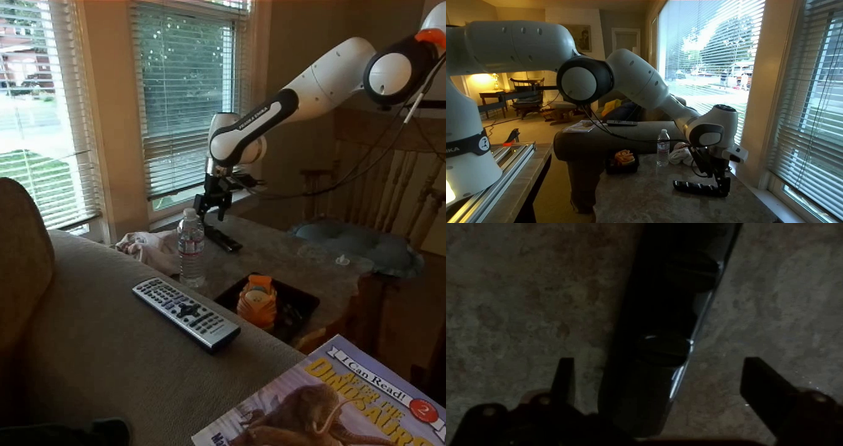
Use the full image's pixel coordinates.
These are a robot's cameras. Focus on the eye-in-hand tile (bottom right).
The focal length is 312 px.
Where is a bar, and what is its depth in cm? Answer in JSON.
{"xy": [664, 304], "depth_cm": 16.4}
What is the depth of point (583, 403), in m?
0.21
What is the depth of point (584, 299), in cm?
17.7
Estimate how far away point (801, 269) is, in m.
0.19
